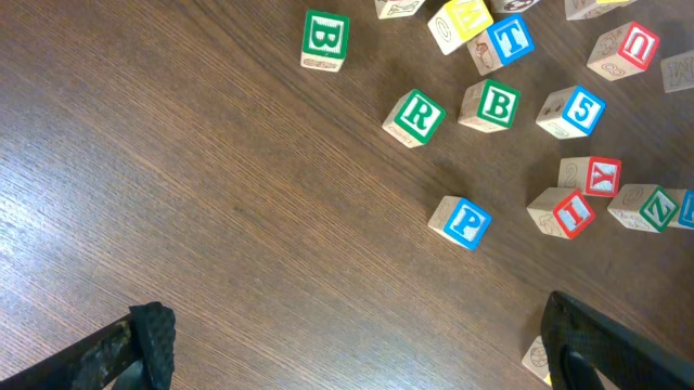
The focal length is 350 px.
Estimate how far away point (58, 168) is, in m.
0.247
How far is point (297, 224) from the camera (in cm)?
27.6
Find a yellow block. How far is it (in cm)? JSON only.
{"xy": [475, 15], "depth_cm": 25.7}
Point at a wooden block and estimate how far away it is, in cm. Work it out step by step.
Location: (622, 54)
Opposite edges: (600, 38), (647, 66)
Apparent size = sqrt((647 - 600)**2 + (66 - 38)**2) = 55 px
Physical size ~ 4.4 cm
Distance = focal length * physical size / apparent size = 350 * 4.4 / 55 = 28.0 cm
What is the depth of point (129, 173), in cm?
25.5
